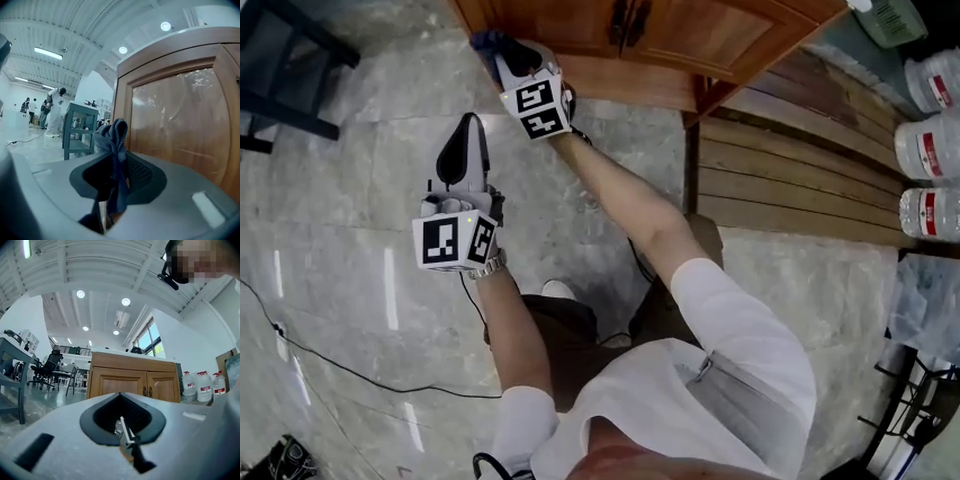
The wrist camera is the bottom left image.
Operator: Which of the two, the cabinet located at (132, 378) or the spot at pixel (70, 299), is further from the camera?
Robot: spot at pixel (70, 299)
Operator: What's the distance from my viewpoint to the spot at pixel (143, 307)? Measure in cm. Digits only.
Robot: 383
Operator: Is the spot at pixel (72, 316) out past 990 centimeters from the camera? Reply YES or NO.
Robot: NO
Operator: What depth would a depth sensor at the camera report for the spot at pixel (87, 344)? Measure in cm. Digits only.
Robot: 705
